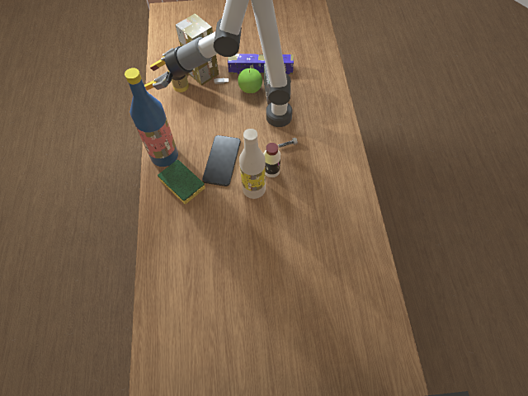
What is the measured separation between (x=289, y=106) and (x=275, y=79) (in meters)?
0.147

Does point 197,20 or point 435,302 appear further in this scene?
point 435,302

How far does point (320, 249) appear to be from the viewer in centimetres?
98.9

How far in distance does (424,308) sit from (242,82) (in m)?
1.230

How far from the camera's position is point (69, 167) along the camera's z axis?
2.112 meters

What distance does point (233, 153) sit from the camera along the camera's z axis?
1.114m

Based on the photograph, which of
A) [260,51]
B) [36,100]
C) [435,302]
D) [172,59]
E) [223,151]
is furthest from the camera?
[36,100]

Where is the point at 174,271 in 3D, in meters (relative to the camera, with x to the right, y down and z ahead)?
(-0.210, 0.173, 0.967)

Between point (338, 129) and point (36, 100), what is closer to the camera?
point (338, 129)

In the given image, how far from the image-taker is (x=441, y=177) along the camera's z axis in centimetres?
205.5

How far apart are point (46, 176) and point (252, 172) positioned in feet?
5.144

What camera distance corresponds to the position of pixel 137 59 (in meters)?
2.472

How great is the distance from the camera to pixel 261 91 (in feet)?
4.034

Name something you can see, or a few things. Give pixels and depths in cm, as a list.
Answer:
- sponge (181,181): 105.6 cm

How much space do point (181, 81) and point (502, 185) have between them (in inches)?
65.61

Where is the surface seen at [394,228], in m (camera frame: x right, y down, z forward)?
(0.612, 0.141, 1.928)

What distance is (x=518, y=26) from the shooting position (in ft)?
8.431

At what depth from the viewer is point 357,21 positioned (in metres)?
2.609
